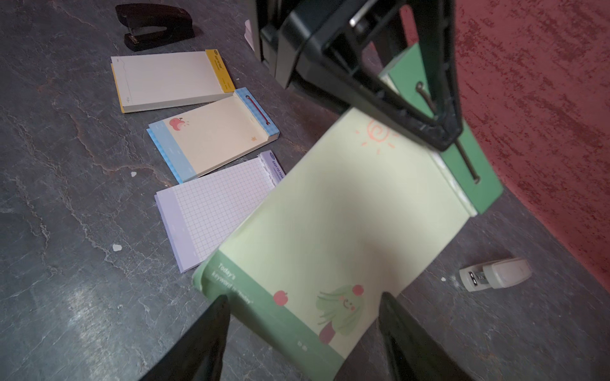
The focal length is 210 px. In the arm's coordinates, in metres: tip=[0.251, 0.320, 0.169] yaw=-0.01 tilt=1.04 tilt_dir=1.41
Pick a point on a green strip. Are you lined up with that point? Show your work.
Green strip: at (219, 277)
Spot straight below the gripper: (296, 310)
Gap right in the picture ≈ -0.038 m
Gap up in the picture ≈ 0.011 m
Picture right, in the arm's axes = (cos(yaw), sin(yaw)) = (cos(-0.01), sin(-0.01)) = (1.000, -0.010)
Picture up, in the arm's axes = (-sin(yaw), cos(yaw)) = (0.010, 1.000)
Move = gap right * picture right + gap up * picture up = -0.038 * (1.000, -0.010) + 0.011 * (0.010, 1.000) = (-0.038, 0.011) m
Goal = tip + move = (0.251, 0.320) + (-0.038, 0.011) = (0.213, 0.331) m
Length of the move = sqrt((-0.038)^2 + 0.011^2) = 0.040 m
Lined up (within 0.02 m)? 0.040 >= 0.02, so no
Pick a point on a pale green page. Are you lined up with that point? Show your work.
Pale green page: at (363, 213)
Spot straight below the gripper: (296, 310)
Gap right in the picture ≈ 0.027 m
Gap up in the picture ≈ 0.039 m
Picture right, in the arm's axes = (cos(yaw), sin(yaw)) = (cos(-0.01), sin(-0.01)) = (1.000, -0.010)
Picture up, in the arm's axes = (-sin(yaw), cos(yaw)) = (0.010, 1.000)
Move = gap right * picture right + gap up * picture up = 0.027 * (1.000, -0.010) + 0.039 * (0.010, 1.000) = (0.027, 0.039) m
Goal = tip + move = (0.251, 0.320) + (0.027, 0.039) = (0.278, 0.359) m
Length of the move = sqrt(0.027^2 + 0.039^2) = 0.047 m
Lined up (within 0.02 m)? 0.047 >= 0.02, so no
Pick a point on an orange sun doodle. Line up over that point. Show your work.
Orange sun doodle: at (380, 134)
Spot straight below the gripper: (296, 310)
Gap right in the picture ≈ 0.026 m
Gap up in the picture ≈ 0.066 m
Picture right, in the arm's axes = (cos(yaw), sin(yaw)) = (cos(-0.01), sin(-0.01)) = (1.000, -0.010)
Picture up, in the arm's axes = (-sin(yaw), cos(yaw)) = (0.010, 1.000)
Move = gap right * picture right + gap up * picture up = 0.026 * (1.000, -0.010) + 0.066 * (0.010, 1.000) = (0.027, 0.066) m
Goal = tip + move = (0.251, 0.320) + (0.027, 0.066) = (0.278, 0.386) m
Length of the move = sqrt(0.027^2 + 0.066^2) = 0.071 m
Lined up to begin with (within 0.02 m)? 0.071 >= 0.02, so no
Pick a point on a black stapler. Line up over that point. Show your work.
Black stapler: at (159, 25)
Spot straight below the gripper: (296, 310)
Gap right in the picture ≈ -0.204 m
Gap up in the picture ≈ 0.365 m
Picture right, in the arm's axes = (cos(yaw), sin(yaw)) = (cos(-0.01), sin(-0.01)) = (1.000, -0.010)
Picture up, in the arm's axes = (-sin(yaw), cos(yaw)) = (0.010, 1.000)
Move = gap right * picture right + gap up * picture up = -0.204 * (1.000, -0.010) + 0.365 * (0.010, 1.000) = (-0.200, 0.367) m
Goal = tip + move = (0.251, 0.320) + (-0.200, 0.367) = (0.051, 0.687) m
Length of the move = sqrt((-0.200)^2 + 0.367^2) = 0.418 m
Lined up to begin with (within 0.02 m)? 0.418 >= 0.02, so no
